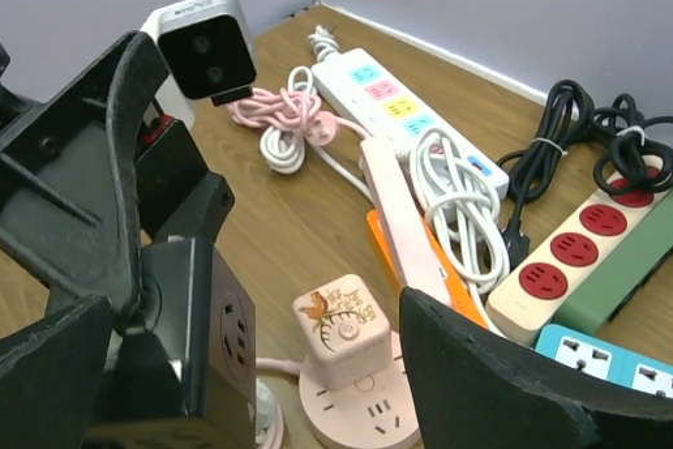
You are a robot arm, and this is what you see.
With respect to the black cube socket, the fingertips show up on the right side of the frame.
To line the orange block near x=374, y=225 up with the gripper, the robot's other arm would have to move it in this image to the left.
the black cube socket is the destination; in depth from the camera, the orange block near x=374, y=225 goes closer
